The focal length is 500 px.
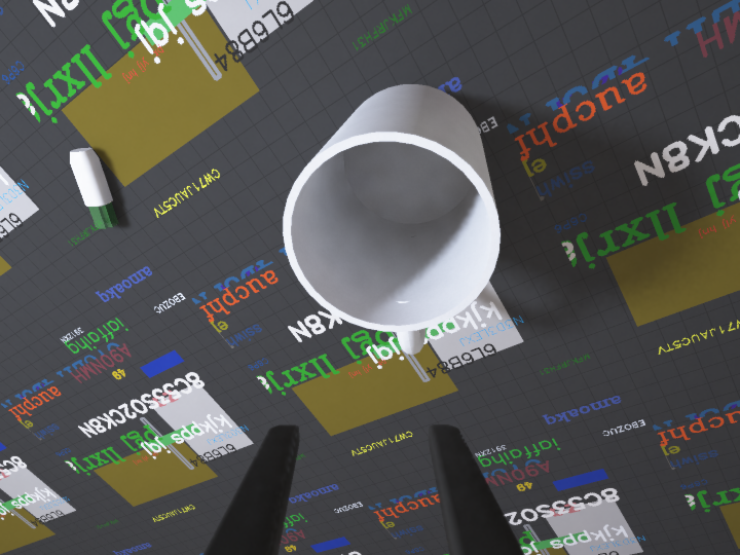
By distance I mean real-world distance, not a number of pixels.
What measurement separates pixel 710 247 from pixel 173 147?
30.7 cm

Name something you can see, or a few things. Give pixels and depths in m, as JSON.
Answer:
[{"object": "mug", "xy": [396, 215], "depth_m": 0.284}, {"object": "plug", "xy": [94, 187], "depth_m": 0.294}]

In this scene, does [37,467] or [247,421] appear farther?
[37,467]

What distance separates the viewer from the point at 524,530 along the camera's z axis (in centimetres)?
40.5

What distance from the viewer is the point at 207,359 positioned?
1.195ft

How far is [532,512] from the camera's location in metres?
0.393

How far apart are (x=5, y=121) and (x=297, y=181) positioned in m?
0.236

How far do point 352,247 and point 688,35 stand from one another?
0.182 meters

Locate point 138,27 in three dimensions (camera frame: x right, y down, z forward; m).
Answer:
(-0.121, -0.131, 0.259)

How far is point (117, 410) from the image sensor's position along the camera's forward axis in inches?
15.96

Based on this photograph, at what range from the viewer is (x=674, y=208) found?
264 millimetres

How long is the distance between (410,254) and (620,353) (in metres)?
0.161

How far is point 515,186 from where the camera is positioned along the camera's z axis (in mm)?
271

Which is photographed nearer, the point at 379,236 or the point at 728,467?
the point at 379,236

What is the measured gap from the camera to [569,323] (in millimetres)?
307

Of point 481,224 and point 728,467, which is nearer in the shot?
point 481,224

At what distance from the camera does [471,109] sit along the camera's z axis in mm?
255

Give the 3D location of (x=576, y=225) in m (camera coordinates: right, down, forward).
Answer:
(0.115, -0.029, 0.276)
